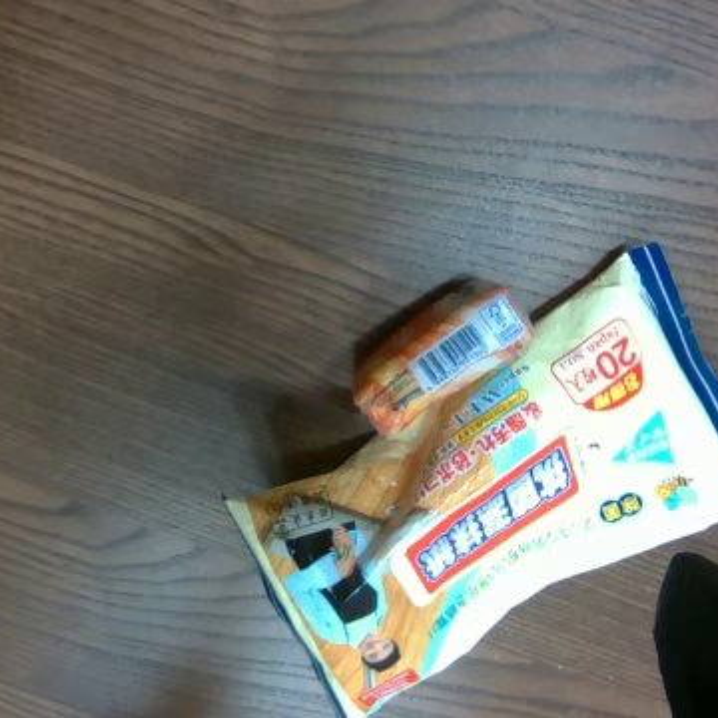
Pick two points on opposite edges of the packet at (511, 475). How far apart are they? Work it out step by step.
Real size ≈ 21.9 cm
Edges: (269, 596), (712, 375)
Apparent size = sqrt((712 - 269)^2 + (596 - 375)^2) = 495 px
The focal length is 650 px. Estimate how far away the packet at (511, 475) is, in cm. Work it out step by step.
Depth = focal length * real size / apparent size = 650 * 21.9 / 495 = 28.8 cm
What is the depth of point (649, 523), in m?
0.302
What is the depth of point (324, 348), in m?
0.309
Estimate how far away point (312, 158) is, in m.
0.293
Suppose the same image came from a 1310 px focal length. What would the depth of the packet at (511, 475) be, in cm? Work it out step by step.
Depth = focal length * real size / apparent size = 1310 * 21.9 / 495 = 58.0 cm
